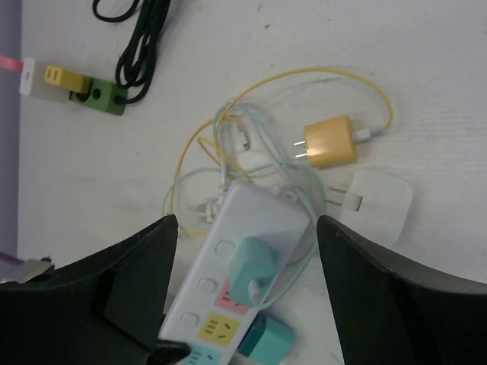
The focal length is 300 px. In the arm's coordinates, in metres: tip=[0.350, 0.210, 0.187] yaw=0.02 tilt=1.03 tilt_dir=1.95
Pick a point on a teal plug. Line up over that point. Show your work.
Teal plug: pixel (253, 270)
Going straight down, the gripper lands at: (335, 214)
Offset right in the image ≈ -0.041 m
Offset up in the image ≈ -0.041 m
Image right, in the arm's axes = (cos(yaw), sin(yaw)) = (cos(0.02), sin(0.02)) = (1.000, 0.020)
Image up, in the arm's axes = (-sin(yaw), cos(yaw)) = (-0.020, 1.000)
Move = offset right × image right + offset up × image up = -0.041 × (1.000, 0.020) + (-0.041) × (-0.020, 1.000) = (-0.040, -0.042) m
Target = tip + move = (0.350, 0.210) + (-0.040, -0.042) = (0.310, 0.168) m
Distance to move = √((-0.040)² + (-0.042)²) = 0.058 m
Lined up before moving (within 0.02 m)? 0.058 ≥ 0.02, so no
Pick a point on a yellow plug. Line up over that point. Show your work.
Yellow plug: pixel (58, 76)
Going straight down, the gripper lands at: (335, 214)
Offset right in the image ≈ -0.356 m
Offset up in the image ≈ 0.187 m
Image right, in the arm's axes = (cos(yaw), sin(yaw)) = (cos(0.02), sin(0.02)) = (1.000, 0.020)
Image up, in the arm's axes = (-sin(yaw), cos(yaw)) = (-0.020, 1.000)
Move = offset right × image right + offset up × image up = -0.356 × (1.000, 0.020) + 0.187 × (-0.020, 1.000) = (-0.360, 0.180) m
Target = tip + move = (0.350, 0.210) + (-0.360, 0.180) = (-0.010, 0.390) m
Distance to move = √((-0.360)² + 0.180²) = 0.402 m
Lined up before moving (within 0.02 m)? 0.402 ≥ 0.02, so no
